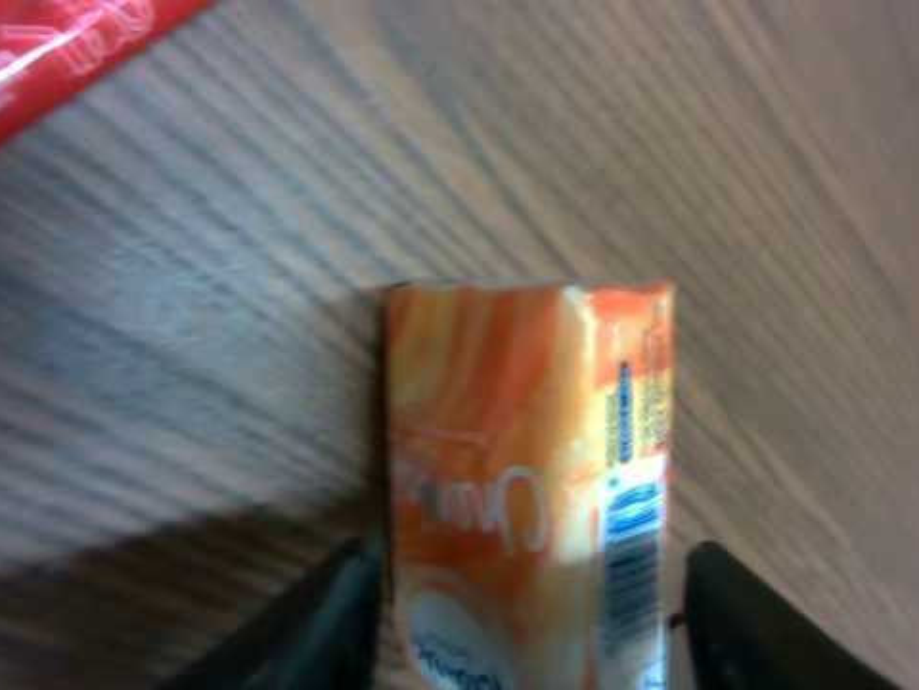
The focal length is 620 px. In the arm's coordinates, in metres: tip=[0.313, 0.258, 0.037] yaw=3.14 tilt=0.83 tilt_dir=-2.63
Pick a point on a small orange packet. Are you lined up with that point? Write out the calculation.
Small orange packet: at (529, 367)
Where the gripper would land if it went straight down: (537, 571)
Error right in the picture: about -0.006 m
Error up in the picture: about 0.032 m
Picture right, in the arm's axes = (cos(yaw), sin(yaw)) = (cos(3.14), sin(3.14)) = (-1.000, 0.002)
Picture up, in the arm's axes = (-sin(yaw), cos(yaw)) = (-0.002, -1.000)
Move = error right * picture right + error up * picture up = -0.006 * (-1.000, 0.002) + 0.032 * (-0.002, -1.000) = (0.006, -0.032) m
Goal = tip + move = (0.313, 0.258) + (0.006, -0.032) = (0.319, 0.226) m
Length of the move = sqrt(0.006^2 + (-0.032)^2) = 0.033 m
Lined up (within 0.02 m)? 0.033 >= 0.02, so no
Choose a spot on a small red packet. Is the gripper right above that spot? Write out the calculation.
Small red packet: at (22, 50)
Where the gripper would land if it went straight down: (537, 571)
Error right in the picture: about -0.057 m
Error up in the picture: about 0.072 m
Picture right, in the arm's axes = (cos(yaw), sin(yaw)) = (cos(3.14), sin(3.14)) = (-1.000, 0.002)
Picture up, in the arm's axes = (-sin(yaw), cos(yaw)) = (-0.002, -1.000)
Move = error right * picture right + error up * picture up = -0.057 * (-1.000, 0.002) + 0.072 * (-0.002, -1.000) = (0.057, -0.072) m
Goal = tip + move = (0.313, 0.258) + (0.057, -0.072) = (0.370, 0.186) m
Length of the move = sqrt(0.057^2 + (-0.072)^2) = 0.092 m
Lined up (within 0.02 m)? 0.092 >= 0.02, so no
